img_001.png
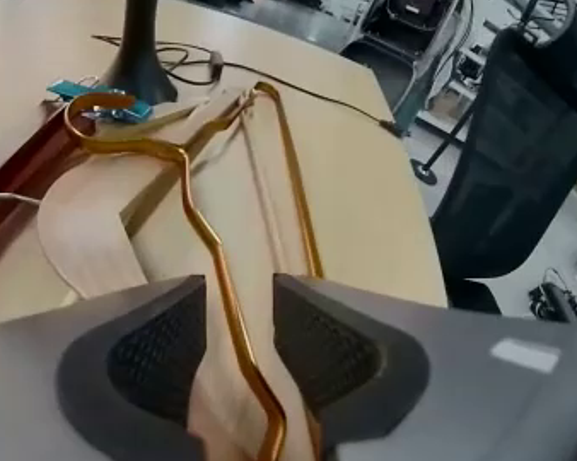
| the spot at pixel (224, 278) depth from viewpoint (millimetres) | 161 |
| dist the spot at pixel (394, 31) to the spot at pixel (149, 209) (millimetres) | 1100 |
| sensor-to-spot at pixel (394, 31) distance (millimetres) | 790 |
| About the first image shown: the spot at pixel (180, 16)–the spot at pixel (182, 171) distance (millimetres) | 568 |
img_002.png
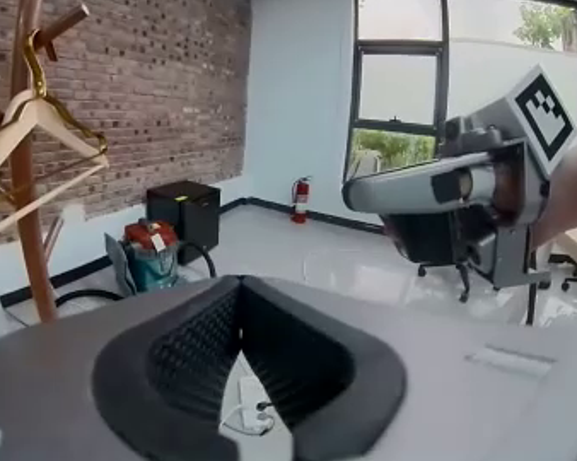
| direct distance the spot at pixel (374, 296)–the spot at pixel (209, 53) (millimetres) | 2306 |
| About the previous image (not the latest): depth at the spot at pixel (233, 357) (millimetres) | 141 |
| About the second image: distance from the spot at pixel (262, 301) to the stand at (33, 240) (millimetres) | 375 |
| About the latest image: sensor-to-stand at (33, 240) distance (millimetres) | 265 |
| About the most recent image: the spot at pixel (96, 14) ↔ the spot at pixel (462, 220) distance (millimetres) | 1794 |
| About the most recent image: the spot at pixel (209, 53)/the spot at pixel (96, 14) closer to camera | spot at pixel (96, 14) |
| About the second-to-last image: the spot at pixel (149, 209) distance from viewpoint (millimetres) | 165 |
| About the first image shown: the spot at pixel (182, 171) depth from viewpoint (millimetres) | 178 |
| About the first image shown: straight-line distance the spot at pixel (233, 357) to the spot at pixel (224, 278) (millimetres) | 46 |
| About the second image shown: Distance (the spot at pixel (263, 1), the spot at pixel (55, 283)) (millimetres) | 3242 |
